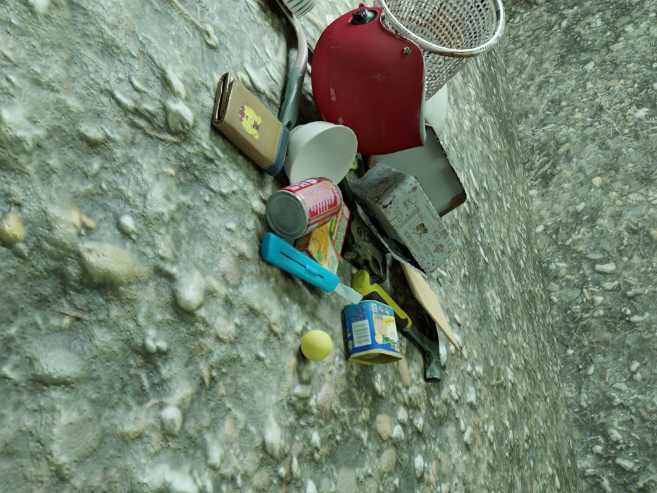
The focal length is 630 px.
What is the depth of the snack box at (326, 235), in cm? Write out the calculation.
Opposite edges: (346, 205), (309, 257)
True size parallel to the image plane ~ 9.4 cm
Apparent size = sqrt((346 - 309)**2 + (257 - 205)**2) = 64 px
Distance from the camera = focal length * true size / apparent size = 630 * 9.4 / 64 = 92.5 cm
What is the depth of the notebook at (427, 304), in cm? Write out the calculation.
Opposite edges: (400, 262), (460, 347)
True size parallel to the image plane ~ 19.9 cm
Apparent size = sqrt((460 - 400)**2 + (347 - 262)**2) = 104 px
Distance from the camera = focal length * true size / apparent size = 630 * 19.9 / 104 = 120.5 cm
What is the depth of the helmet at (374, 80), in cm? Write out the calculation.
Opposite edges: (367, 6), (367, 154)
True size parallel to the image plane ~ 22.3 cm
Apparent size = 154 - 6 = 148 px
Distance from the camera = focal length * true size / apparent size = 630 * 22.3 / 148 = 94.9 cm
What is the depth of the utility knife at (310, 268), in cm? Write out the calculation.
Opposite edges: (261, 241), (358, 303)
True size parallel to the image plane ~ 15.4 cm
Apparent size = sqrt((358 - 261)**2 + (303 - 241)**2) = 115 px
Distance from the camera = focal length * true size / apparent size = 630 * 15.4 / 115 = 84.4 cm
